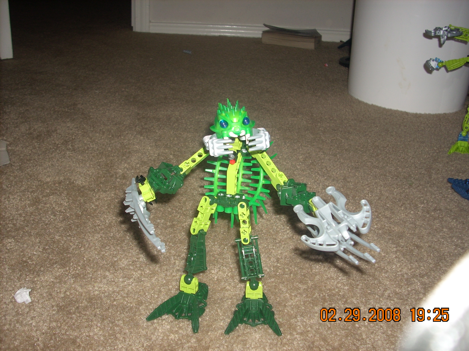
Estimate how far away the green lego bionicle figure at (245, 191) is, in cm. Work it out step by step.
Edges: (124, 201), (378, 251)
Real size ≈ 23.0 cm
Size in pixels = √((378 - 124)² + (251 - 201)²) = 259 px
Focal length ≈ 500 px
Depth = focal length × real size / size in pixels = 500 × 23.0 / 259 = 44.4 cm
